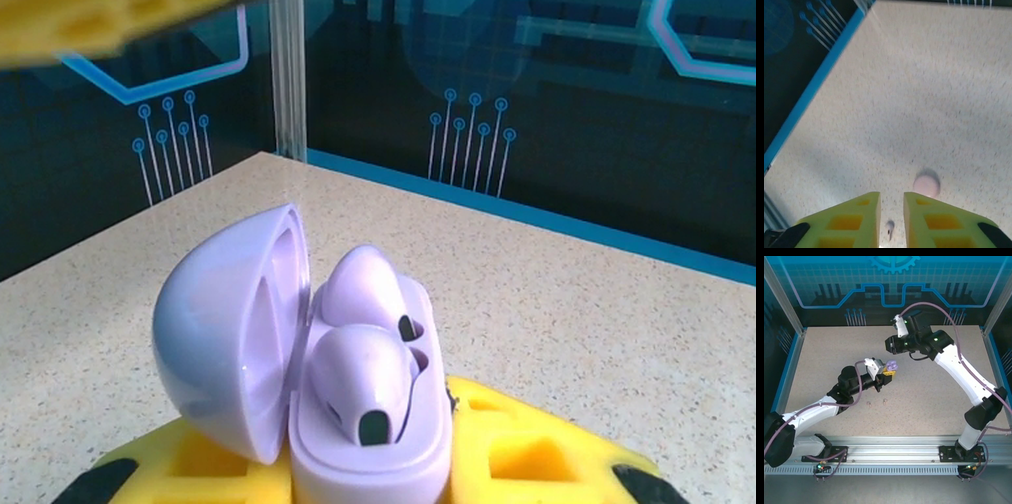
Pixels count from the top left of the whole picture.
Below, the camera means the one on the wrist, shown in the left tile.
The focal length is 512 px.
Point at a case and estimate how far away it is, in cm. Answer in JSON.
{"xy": [368, 457], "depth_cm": 5.5}
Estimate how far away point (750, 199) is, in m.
0.580
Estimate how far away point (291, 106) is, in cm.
84.0
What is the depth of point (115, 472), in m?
0.059
